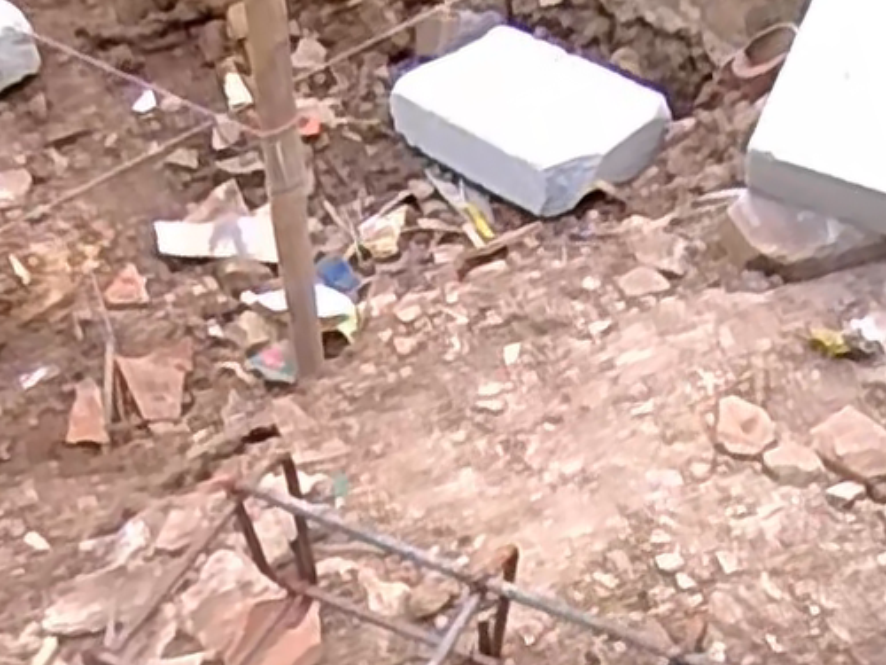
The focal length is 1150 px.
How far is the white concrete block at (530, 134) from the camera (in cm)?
136.6
